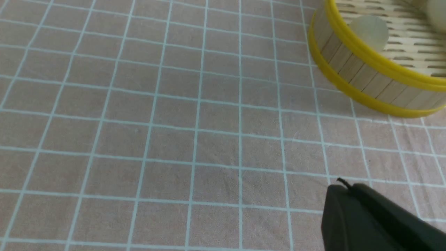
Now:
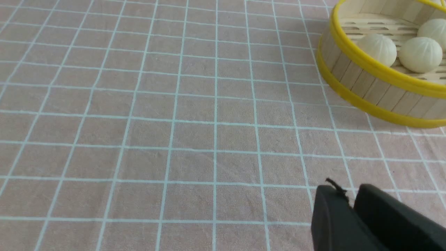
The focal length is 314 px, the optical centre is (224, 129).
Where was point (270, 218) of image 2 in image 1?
[245, 201]
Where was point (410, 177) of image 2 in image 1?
[384, 167]
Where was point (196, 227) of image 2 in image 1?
[172, 206]
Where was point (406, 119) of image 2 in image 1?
[388, 108]
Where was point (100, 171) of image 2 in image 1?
[78, 145]
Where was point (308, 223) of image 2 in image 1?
[281, 208]
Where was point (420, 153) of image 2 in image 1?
[398, 143]
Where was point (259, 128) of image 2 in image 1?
[242, 108]
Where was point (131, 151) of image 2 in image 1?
[110, 124]
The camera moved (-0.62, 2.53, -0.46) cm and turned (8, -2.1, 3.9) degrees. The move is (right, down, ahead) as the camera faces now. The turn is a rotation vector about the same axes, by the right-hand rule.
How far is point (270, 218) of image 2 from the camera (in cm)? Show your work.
Same point in image 1: (245, 201)
Lens distortion: small
Without the rotation = (245, 201) rotated by (-8, 2.1, -3.9) degrees = (264, 247)
Disparity in y = 247 - 218 = 29 px
Pixels from centre = 247 - 129 = 118 px
Depth = (focal length * move down - pixels from centre * move ahead) / disparity = (314 * 2.53 - 118 * (-0.46)) / 29 = (794.42 - (-54.28)) / 29 = 848.7 / 29 = 29.3 cm
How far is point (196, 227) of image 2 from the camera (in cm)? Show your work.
Same point in image 1: (172, 206)
Lens distortion: small
Without the rotation = (172, 206) rotated by (-8, 2.1, -3.9) degrees = (189, 257)
Disparity in y = 257 - 227 = 30 px
Pixels from centre = 257 - 129 = 128 px
Depth = (focal length * move down - pixels from centre * move ahead) / disparity = (314 * 2.53 - 128 * (-0.46)) / 30 = (794.42 - (-58.88)) / 30 = 853.3 / 30 = 28.4 cm
